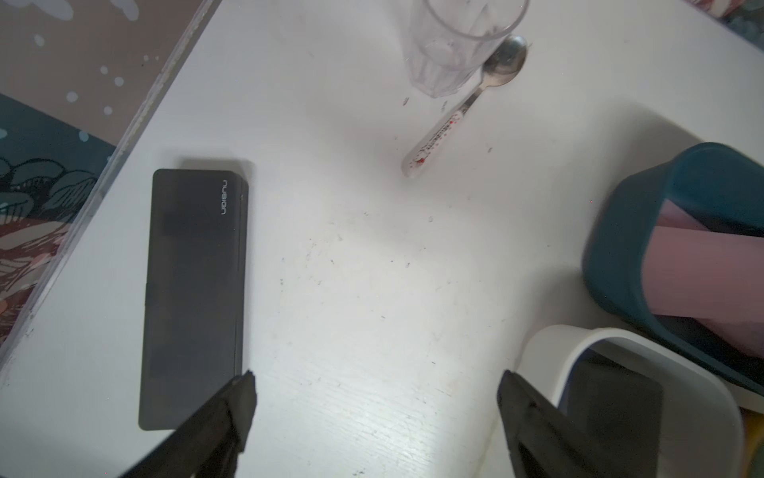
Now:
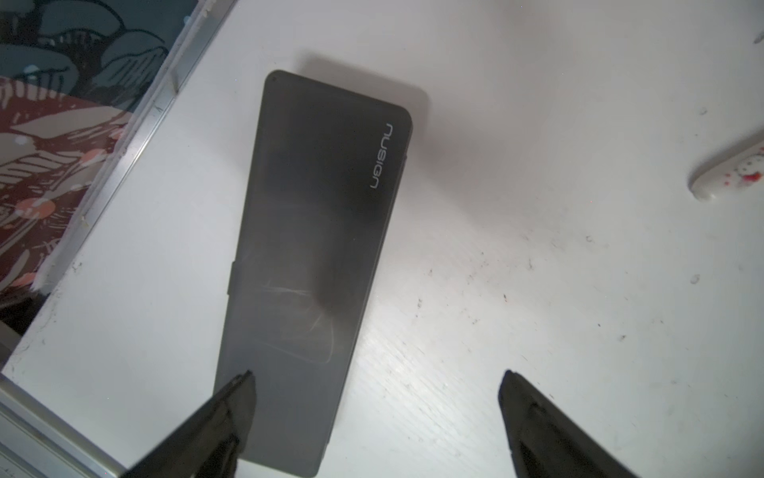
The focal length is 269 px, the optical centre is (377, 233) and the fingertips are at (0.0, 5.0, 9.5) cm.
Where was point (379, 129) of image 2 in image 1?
[220, 184]
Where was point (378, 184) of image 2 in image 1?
[225, 211]
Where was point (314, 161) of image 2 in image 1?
[187, 210]
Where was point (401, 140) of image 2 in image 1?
[233, 186]
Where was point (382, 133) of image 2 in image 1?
[222, 185]
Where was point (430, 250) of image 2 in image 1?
[279, 247]
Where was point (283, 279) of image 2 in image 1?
[184, 284]
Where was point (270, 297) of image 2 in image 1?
[177, 299]
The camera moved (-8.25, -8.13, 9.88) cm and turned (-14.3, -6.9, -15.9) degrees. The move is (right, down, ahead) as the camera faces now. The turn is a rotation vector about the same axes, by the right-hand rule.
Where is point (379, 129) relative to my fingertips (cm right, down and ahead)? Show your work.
In image 1: (220, 184)
Lens distortion: small
Corrected for the turn = (220, 184) rotated by (14.3, 6.9, 15.9) degrees = (277, 76)
Shift in x = 277 - 379 = -102 px
Pixels from centre = 277 - 377 = -100 px
Depth = (focal length × move right - pixels from centre × move ahead) / shift = (269 × (-8.25) - (-100) × 9.88) / (-102) = (-2219.25 - (-988)) / (-102) = -1231.25 / (-102) = 12.1 cm
Right of the camera ≈ 0.1 cm
Down from the camera ≈ -4.4 cm
From the fingertips = (right, down, depth) - fingertips = (0.1, -4.4, 12.1) - (0.0, 5.0, 9.5) = (0.1, -9.4, 2.6) cm
Between the fingers? no
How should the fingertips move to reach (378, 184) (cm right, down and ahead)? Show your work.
In image 1: (225, 211)
Lens distortion: small
Corrected for the turn = (225, 211) rotated by (14.3, 6.9, 15.9) degrees = (277, 107)
Shift in x = 277 - 378 = -101 px
Pixels from centre = 277 - 377 = -100 px
Depth = (focal length × move right - pixels from centre × move ahead) / shift = (269 × (-8.25) - (-100) × 9.88) / (-101) = (-2219.25 - (-988)) / (-101) = -1231.25 / (-101) = 12.2 cm
Right of the camera = (x - centre x) × depth / focal length = (378 - 377) × 12.2 / 269 = 0.0 cm
Down from the camera = (y - centre y) × depth / focal length = (184 - 233) × 12.2 / 269 = -2.2 cm
From the fingertips = (right, down, depth) - fingertips = (0.0, -2.2, 12.2) - (0.0, 5.0, 9.5) = (0.0, -7.2, 2.7) cm
Between the fingers? no
